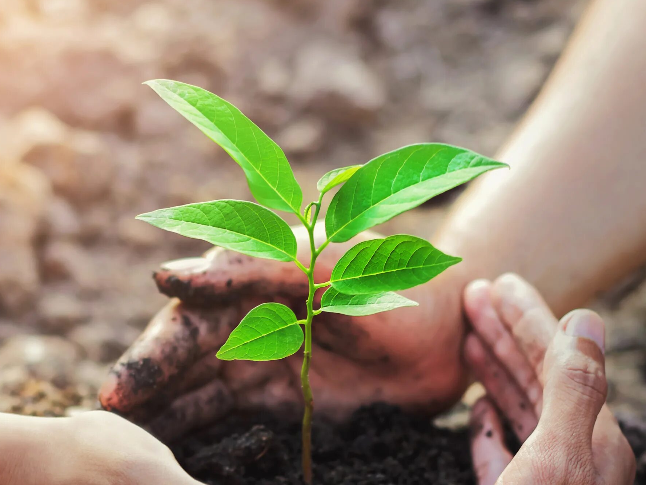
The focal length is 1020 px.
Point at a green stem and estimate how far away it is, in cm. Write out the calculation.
Position in the image: (306, 365)
Endpoints: (306, 483), (315, 213)
Span in the image = sqrt((315 - 306)^2 + (483 - 213)^2) = 270 px
Actual span: about 9.2 cm
Distance from the camera = focal length * actual span / span in the image = 1020 * 9.2 / 270 = 34.8 cm
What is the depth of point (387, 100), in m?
0.704
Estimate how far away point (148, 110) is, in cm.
69.1
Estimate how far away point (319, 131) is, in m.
0.682
